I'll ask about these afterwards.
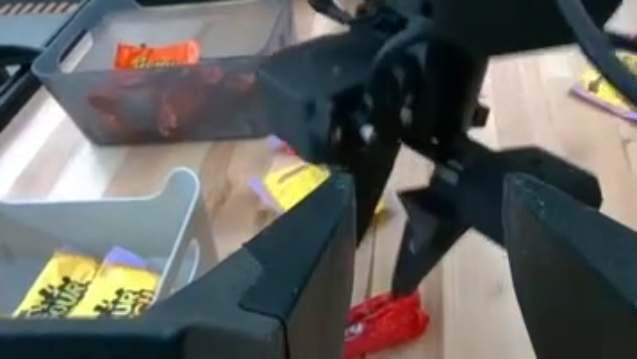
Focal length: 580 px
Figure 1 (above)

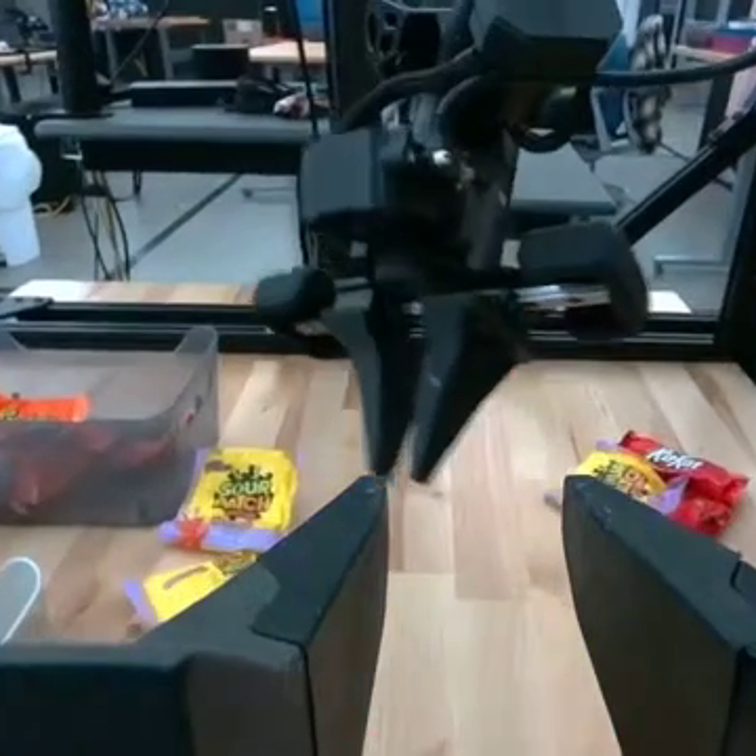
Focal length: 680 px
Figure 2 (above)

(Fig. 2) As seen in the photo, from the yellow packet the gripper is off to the right.
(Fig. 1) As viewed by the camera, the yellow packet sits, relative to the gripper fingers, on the left.
